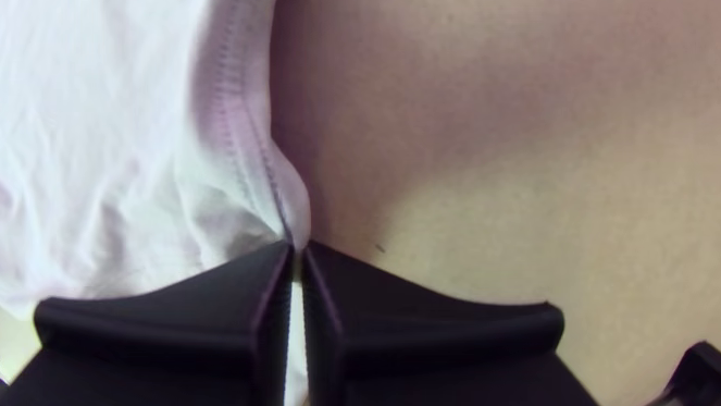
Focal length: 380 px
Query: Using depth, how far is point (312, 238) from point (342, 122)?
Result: approximately 4.6 centimeters
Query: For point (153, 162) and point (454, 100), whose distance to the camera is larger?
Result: point (153, 162)
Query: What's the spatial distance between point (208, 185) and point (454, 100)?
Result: approximately 8.6 centimeters
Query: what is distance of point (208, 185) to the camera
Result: approximately 11.8 centimeters
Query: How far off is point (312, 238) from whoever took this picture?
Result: approximately 14.0 centimeters
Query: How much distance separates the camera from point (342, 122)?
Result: approximately 12.4 centimeters
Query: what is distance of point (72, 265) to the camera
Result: approximately 16.7 centimeters
